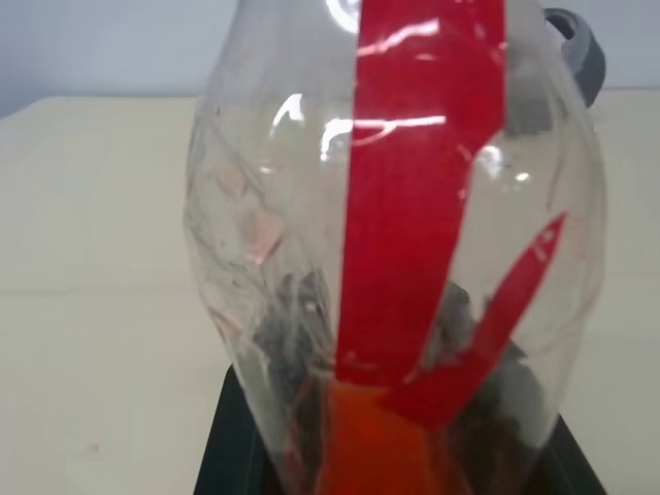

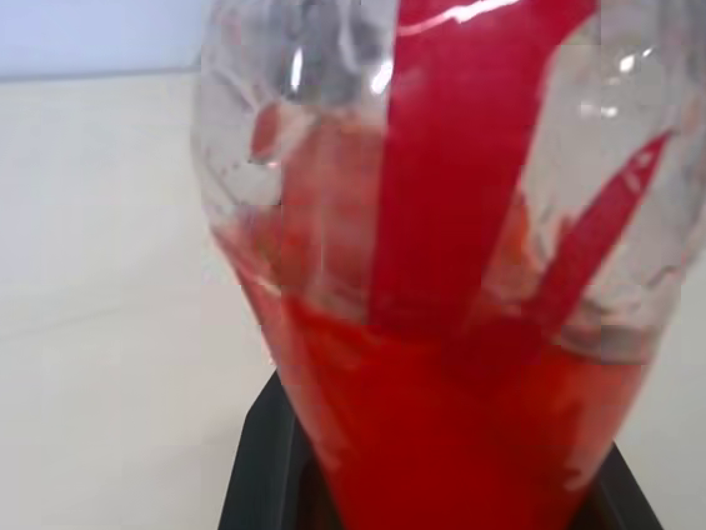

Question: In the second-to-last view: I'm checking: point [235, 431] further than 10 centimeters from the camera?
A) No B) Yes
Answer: A

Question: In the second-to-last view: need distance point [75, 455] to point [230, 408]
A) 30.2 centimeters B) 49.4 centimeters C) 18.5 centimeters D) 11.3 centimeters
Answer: D

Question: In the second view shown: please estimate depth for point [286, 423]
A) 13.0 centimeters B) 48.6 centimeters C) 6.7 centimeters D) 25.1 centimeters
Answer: C

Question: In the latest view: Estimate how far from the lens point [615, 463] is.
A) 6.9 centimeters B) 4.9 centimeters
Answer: A

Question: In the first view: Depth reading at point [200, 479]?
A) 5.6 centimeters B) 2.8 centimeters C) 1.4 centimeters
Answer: A

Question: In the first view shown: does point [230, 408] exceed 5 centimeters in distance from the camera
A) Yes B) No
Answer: A

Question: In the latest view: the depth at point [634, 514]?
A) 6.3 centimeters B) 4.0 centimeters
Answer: A

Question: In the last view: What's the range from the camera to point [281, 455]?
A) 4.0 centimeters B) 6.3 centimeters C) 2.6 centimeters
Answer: B

